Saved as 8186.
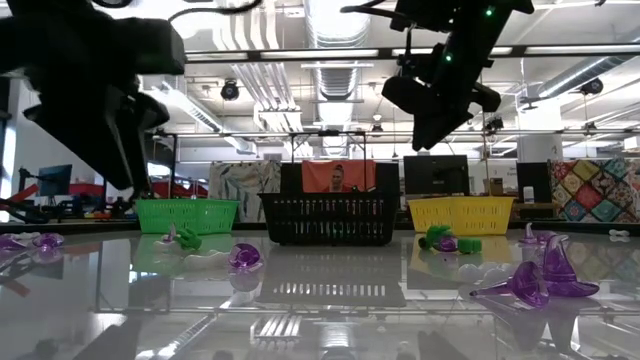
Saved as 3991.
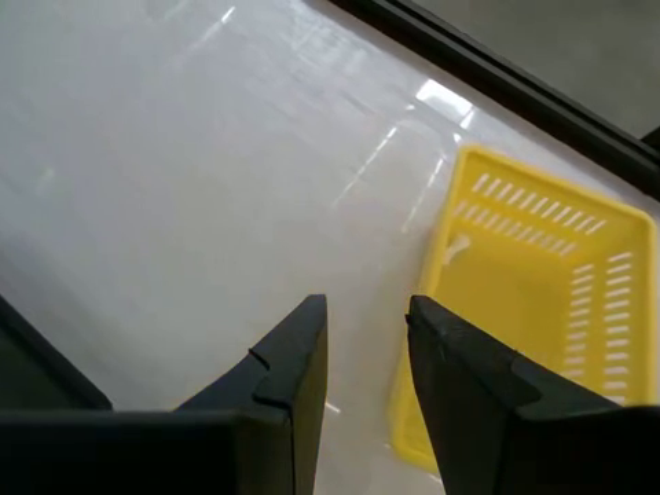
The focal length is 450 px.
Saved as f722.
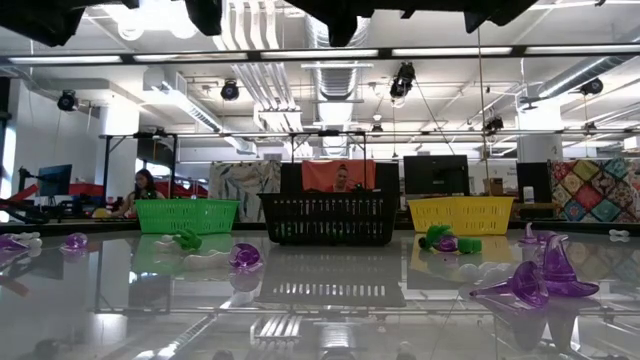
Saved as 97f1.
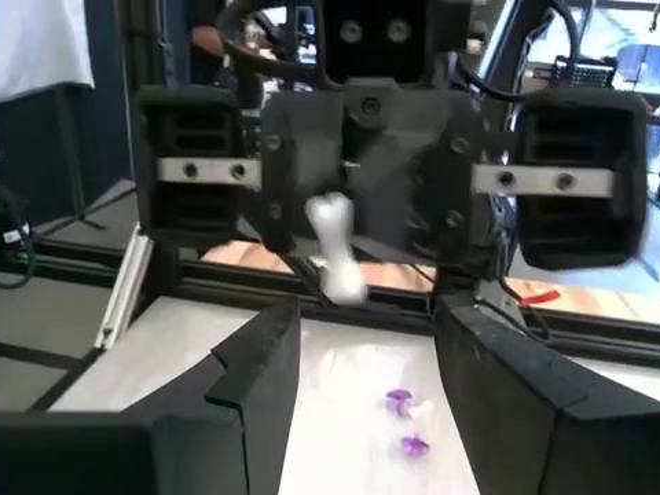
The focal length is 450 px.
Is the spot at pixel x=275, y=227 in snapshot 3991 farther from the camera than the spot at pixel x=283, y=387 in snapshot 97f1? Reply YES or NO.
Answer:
YES
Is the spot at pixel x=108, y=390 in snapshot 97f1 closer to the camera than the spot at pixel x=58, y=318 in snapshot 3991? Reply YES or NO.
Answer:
NO
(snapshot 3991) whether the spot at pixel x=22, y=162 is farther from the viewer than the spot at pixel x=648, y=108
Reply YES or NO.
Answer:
NO
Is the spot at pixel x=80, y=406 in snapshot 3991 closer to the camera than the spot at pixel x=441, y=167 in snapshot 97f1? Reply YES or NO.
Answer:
NO
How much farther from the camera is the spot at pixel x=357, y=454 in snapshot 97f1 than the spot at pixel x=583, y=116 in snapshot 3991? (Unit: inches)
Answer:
2.2
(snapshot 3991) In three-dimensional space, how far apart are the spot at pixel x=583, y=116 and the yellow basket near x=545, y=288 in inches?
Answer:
5.3
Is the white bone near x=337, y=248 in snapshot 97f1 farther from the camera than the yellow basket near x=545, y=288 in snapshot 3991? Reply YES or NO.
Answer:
NO
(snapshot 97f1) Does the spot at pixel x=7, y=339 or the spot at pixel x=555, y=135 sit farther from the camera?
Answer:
spot at pixel x=7, y=339
